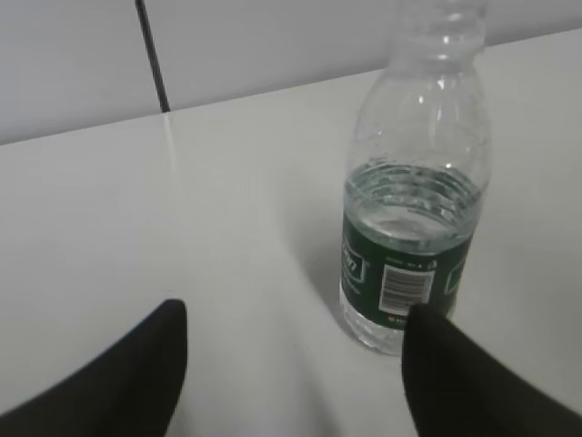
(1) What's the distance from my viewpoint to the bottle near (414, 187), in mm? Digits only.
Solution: 186
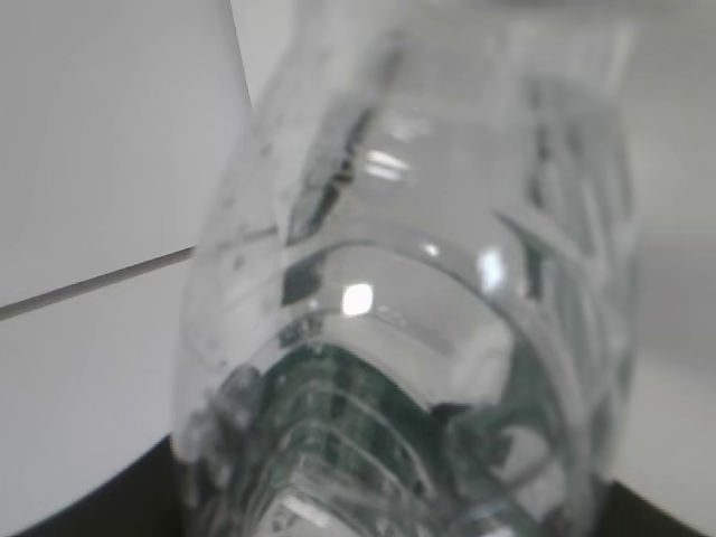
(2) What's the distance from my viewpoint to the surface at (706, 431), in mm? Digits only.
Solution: 209
